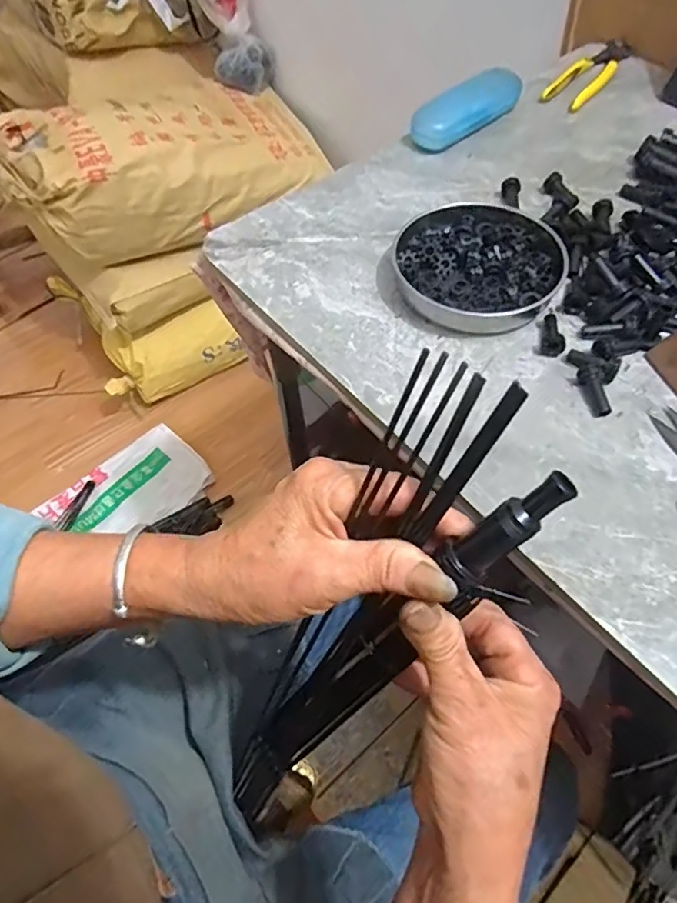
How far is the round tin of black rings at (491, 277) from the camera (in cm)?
47.8
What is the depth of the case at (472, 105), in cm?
60.5
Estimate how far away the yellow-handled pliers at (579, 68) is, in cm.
65.7
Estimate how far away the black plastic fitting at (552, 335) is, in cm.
44.2
